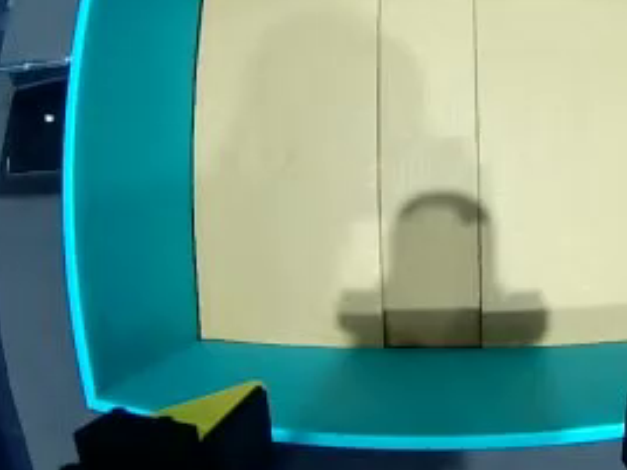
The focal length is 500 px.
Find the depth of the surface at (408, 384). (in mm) Depth: 264 millimetres.
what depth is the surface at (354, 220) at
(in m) That's 0.338 metres.
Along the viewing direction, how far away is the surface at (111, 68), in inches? Looks like 10.6 inches.
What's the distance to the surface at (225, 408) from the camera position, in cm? I'd estimate 9.9 centimetres.
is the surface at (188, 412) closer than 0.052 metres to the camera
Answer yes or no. no
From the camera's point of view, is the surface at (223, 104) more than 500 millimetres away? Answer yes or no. no
